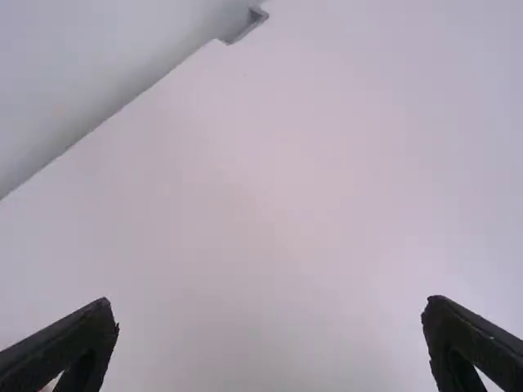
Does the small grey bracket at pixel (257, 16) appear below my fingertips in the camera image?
No.
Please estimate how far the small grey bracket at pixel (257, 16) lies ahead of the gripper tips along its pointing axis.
It's 39.0 centimeters.
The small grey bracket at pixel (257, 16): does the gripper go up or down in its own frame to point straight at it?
The gripper should go up.
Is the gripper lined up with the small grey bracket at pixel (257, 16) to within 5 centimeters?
No.
